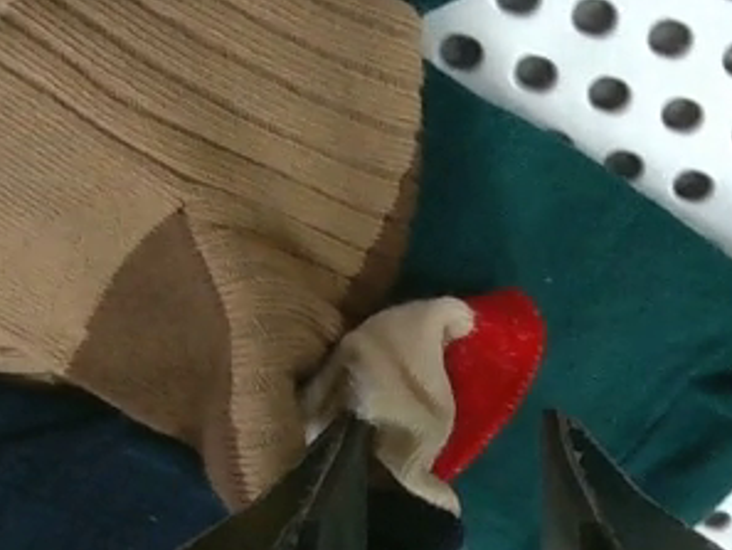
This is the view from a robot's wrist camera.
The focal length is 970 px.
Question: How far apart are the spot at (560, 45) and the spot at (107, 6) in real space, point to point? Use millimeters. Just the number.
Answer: 65

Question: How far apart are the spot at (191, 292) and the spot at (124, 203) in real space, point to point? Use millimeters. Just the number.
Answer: 14

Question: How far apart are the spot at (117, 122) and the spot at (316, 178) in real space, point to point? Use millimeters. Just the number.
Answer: 26

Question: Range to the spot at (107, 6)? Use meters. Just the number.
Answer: 0.123

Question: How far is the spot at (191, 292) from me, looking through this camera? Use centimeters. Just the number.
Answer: 13.4

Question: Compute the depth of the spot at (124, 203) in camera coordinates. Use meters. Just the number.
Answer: 0.131

